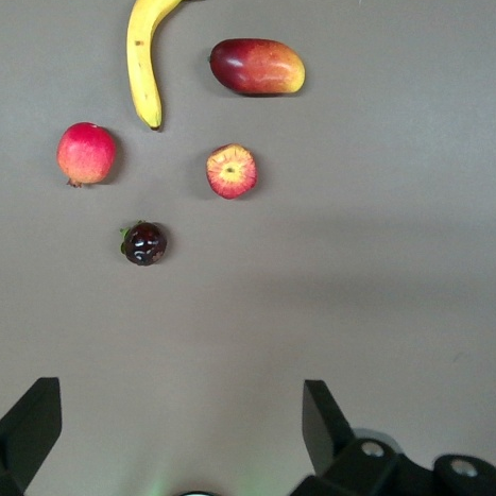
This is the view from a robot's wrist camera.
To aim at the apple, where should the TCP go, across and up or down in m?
0.041 m to the right; 0.123 m up.
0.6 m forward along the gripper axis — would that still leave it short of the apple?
No.
